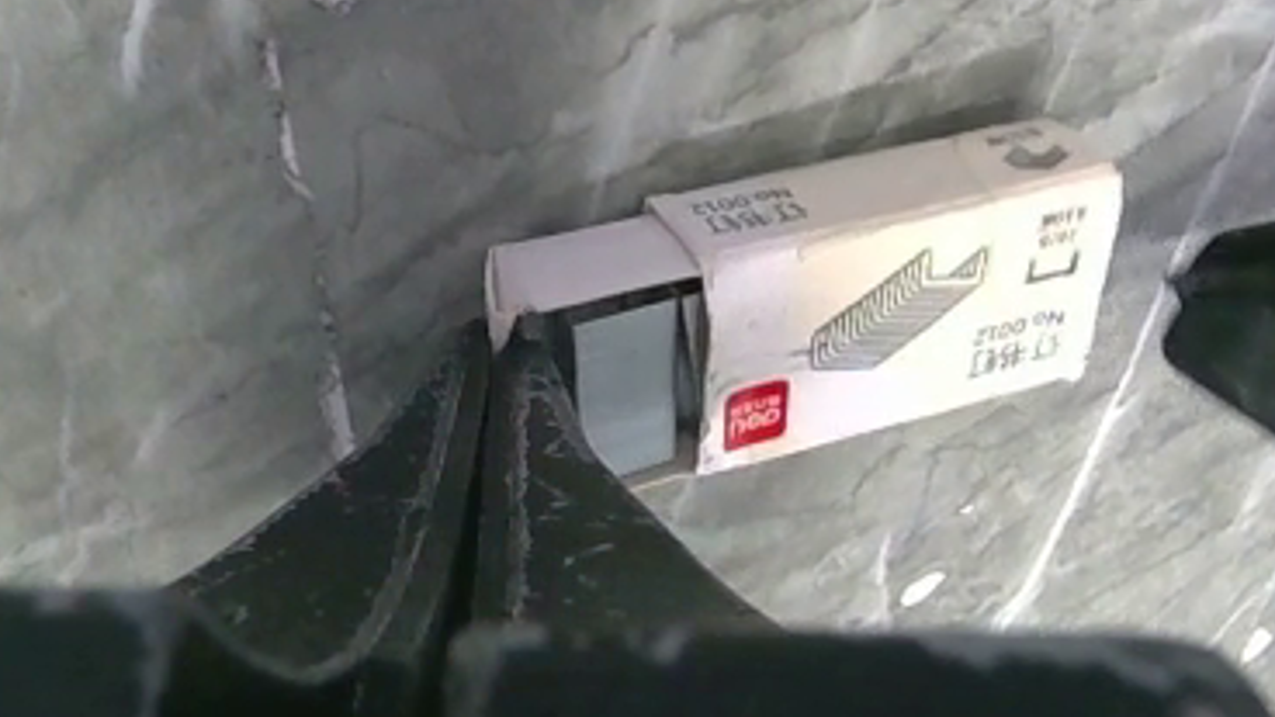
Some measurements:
<question>What's the grasp width for the box? A rough figure will do.</question>
<answer>Maybe 33 mm.</answer>
<question>Tell me how far into the scene the box sits, measured from the camera. A rough figure will do.</question>
<answer>153 mm.</answer>
